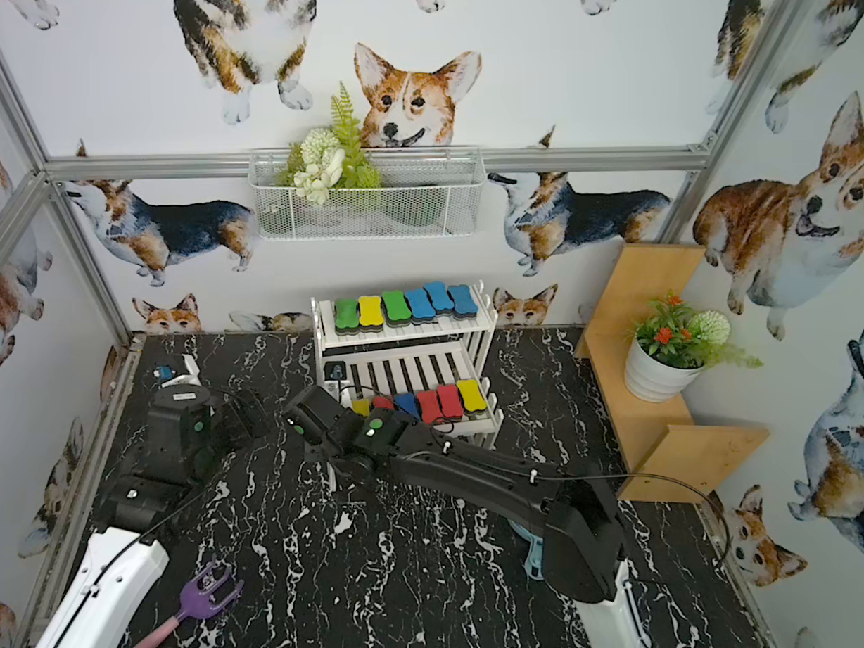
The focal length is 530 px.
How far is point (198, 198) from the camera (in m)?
1.012
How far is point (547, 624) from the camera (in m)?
0.828
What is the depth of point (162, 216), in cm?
103.8
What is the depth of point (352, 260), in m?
1.136
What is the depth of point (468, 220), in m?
0.975
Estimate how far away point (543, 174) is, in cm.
100.2
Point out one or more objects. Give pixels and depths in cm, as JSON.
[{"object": "artificial fern and flowers", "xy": [324, 162], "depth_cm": 80.7}, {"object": "purple pink garden fork", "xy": [198, 601], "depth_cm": 85.2}]
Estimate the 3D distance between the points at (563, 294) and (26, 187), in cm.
110.7
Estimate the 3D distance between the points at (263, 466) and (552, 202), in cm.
77.0
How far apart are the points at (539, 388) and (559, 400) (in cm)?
4.9
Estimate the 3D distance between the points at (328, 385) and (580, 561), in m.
0.408
